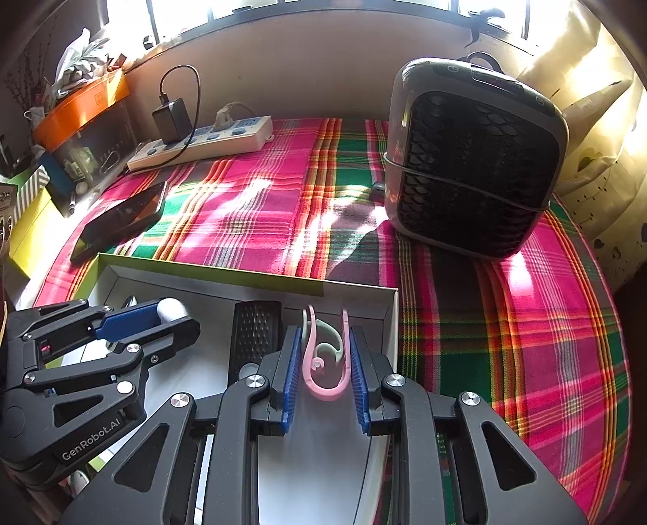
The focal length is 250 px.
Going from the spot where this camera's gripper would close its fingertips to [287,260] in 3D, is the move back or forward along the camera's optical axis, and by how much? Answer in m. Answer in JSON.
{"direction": "forward", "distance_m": 0.049}

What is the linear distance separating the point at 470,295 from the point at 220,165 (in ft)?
0.989

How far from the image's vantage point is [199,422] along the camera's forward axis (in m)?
0.062

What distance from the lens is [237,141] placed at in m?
0.277

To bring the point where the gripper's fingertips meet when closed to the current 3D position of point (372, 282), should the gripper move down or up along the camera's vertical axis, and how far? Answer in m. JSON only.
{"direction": "up", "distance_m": 0.029}

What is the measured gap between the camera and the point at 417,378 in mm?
126

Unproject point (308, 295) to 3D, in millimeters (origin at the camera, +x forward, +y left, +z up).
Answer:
(134, 7, -13)

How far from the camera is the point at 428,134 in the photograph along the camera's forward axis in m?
0.113

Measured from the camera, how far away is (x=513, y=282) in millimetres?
155

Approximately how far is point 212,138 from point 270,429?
0.343 meters

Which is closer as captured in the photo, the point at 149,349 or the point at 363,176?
the point at 149,349

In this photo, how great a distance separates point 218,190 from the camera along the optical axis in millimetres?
241

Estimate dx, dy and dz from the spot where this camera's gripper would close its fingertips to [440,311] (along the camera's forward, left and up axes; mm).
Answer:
(19, -77, 10)

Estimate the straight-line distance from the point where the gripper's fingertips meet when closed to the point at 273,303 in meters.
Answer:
0.033

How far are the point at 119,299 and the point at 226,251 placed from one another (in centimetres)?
11.3

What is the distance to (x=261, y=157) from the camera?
0.917 feet

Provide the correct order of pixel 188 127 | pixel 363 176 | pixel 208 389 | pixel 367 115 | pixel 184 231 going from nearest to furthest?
pixel 208 389 < pixel 184 231 < pixel 363 176 < pixel 188 127 < pixel 367 115

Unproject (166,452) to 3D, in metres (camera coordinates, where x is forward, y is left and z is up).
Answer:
(0.042, 0.041, -0.048)

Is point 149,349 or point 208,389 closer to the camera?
point 149,349

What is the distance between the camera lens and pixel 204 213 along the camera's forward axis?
0.217m

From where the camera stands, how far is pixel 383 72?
294mm

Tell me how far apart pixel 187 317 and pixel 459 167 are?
0.179 metres

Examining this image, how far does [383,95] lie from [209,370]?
43.5cm

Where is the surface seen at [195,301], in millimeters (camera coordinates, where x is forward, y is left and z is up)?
(160, 89, -21)

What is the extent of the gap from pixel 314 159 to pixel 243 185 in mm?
87

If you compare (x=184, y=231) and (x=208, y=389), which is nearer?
(x=208, y=389)

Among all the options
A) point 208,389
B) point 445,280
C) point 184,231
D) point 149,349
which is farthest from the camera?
point 184,231
